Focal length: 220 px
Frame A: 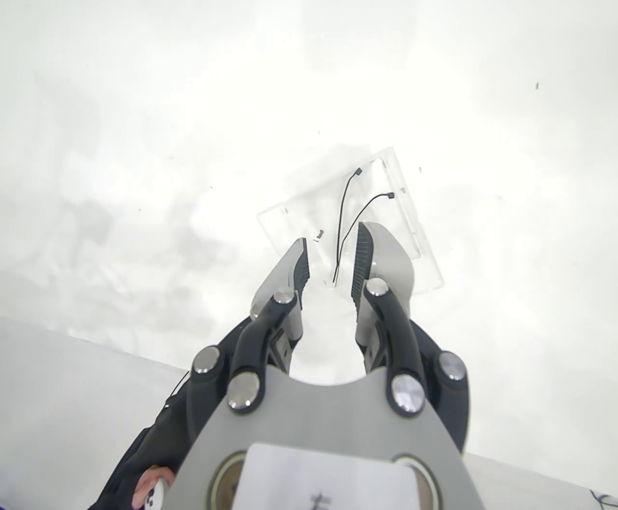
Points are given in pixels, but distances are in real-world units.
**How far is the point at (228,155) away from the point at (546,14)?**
21.8 cm

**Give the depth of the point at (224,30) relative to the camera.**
14.5 cm

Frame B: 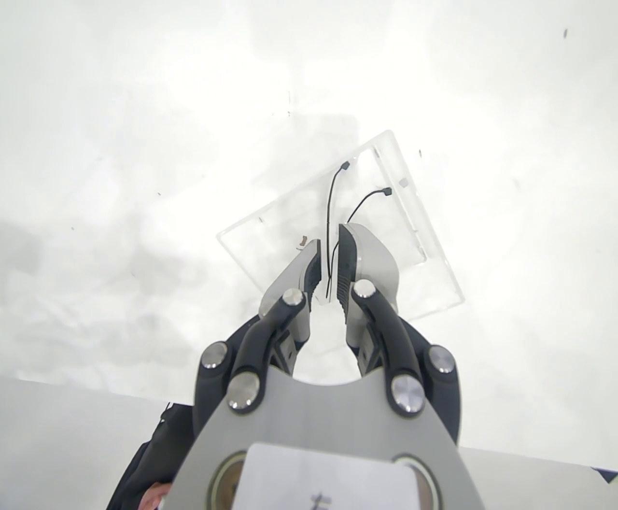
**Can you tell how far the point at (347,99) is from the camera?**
11.6 cm

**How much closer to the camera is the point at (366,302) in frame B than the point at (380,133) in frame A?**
7.6 cm

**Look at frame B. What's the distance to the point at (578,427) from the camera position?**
20.6 cm

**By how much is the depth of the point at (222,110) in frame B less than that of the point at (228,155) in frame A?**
4.9 cm

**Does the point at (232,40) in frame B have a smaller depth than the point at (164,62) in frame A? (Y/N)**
Y

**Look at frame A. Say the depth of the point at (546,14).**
11.9 cm

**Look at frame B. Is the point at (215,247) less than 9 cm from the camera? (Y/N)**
N

